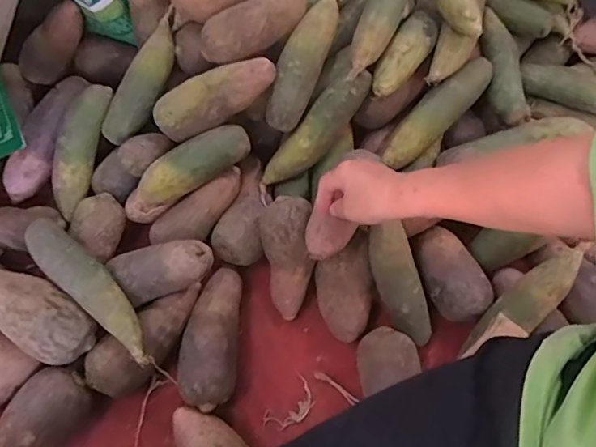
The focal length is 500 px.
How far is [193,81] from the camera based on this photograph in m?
0.65

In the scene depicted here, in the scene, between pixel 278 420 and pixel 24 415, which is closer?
pixel 24 415

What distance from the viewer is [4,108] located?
0.59 metres

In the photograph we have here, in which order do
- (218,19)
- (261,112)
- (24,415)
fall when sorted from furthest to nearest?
(261,112)
(218,19)
(24,415)

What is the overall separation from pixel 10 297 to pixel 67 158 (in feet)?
0.70

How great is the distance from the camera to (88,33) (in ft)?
2.58

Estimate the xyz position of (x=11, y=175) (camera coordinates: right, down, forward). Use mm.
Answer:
(-421, -71, 729)

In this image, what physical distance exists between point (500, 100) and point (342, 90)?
0.799 ft

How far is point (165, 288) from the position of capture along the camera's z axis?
64.7 cm

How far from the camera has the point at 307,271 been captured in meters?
0.68

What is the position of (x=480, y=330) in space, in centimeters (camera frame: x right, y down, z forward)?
(24.2, 14.2, 65.8)

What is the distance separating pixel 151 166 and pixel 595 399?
1.834 feet

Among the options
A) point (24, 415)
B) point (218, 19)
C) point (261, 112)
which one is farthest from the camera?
point (261, 112)

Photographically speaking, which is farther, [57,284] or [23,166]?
[23,166]

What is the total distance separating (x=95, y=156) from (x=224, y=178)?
0.660 ft

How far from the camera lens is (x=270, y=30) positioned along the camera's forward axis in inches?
25.70

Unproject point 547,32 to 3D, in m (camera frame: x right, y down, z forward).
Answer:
(0.400, -0.306, 0.795)

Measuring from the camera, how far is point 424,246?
0.68 metres

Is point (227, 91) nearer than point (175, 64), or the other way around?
point (227, 91)

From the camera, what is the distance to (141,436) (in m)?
0.65

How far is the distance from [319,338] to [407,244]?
0.604ft

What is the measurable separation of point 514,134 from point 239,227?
410mm

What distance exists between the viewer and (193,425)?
606 mm
